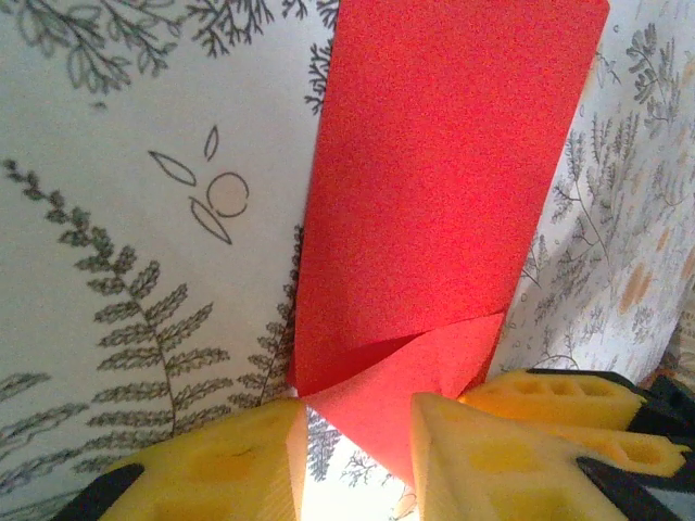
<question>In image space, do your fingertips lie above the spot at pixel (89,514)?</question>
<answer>yes</answer>
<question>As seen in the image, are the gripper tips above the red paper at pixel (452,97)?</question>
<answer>no</answer>
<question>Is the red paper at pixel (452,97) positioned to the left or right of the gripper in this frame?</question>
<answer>right</answer>
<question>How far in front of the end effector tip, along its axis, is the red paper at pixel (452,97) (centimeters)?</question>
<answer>3.4</answer>
